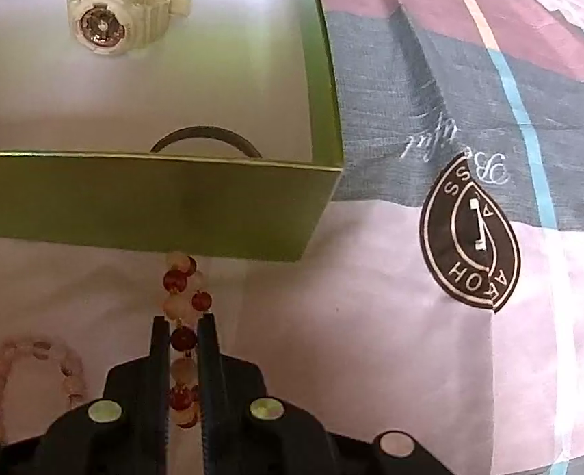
Out of the green box at [70, 206] and the white watch at [118, 15], the one further from the camera is the white watch.
In the comparison between pixel [390, 435] and pixel [109, 310], the closer to the camera is pixel [390, 435].
Pixel [368, 68] is more remote from the camera than pixel [1, 404] by five inches.
The photo places pixel [234, 145] at a depth of eight inches.
Ranking pixel [158, 131] and pixel [319, 118] by depth, the farther comes out as pixel [158, 131].
